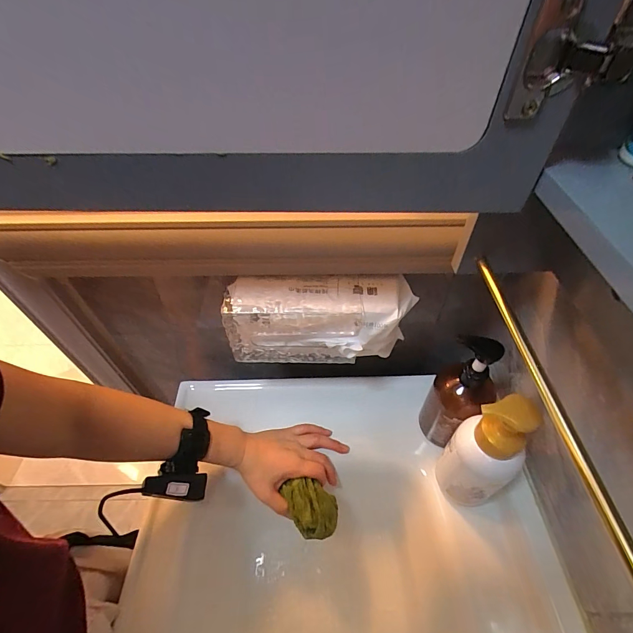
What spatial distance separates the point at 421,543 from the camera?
48.7cm

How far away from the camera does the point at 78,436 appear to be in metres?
0.34

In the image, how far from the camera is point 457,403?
44.1 cm

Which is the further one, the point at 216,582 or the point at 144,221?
the point at 216,582

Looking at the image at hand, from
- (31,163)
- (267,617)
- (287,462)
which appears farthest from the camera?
(267,617)

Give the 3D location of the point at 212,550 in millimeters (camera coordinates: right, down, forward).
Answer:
(-168, 380, 564)

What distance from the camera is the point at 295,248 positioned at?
422 millimetres

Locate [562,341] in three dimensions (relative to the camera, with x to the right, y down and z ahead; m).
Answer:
(0.267, 0.027, 0.378)

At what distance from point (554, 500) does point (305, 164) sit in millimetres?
453

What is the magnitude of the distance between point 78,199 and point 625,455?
1.716 feet

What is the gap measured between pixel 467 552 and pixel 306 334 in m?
0.35

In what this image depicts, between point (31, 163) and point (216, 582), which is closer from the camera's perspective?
point (31, 163)

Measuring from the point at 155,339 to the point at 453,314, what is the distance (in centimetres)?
51.6

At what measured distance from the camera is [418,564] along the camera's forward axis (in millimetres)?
480

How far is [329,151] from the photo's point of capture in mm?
246

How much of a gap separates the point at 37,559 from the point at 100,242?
32.0cm

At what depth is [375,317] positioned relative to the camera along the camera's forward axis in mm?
428

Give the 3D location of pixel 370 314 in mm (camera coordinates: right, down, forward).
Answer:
(66, -2, 426)

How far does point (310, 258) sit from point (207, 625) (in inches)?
22.44

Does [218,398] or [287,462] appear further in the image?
[218,398]

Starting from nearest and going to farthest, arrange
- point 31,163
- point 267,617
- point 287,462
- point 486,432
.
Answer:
point 31,163
point 486,432
point 287,462
point 267,617

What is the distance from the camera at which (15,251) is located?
429mm

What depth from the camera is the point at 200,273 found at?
0.45 metres
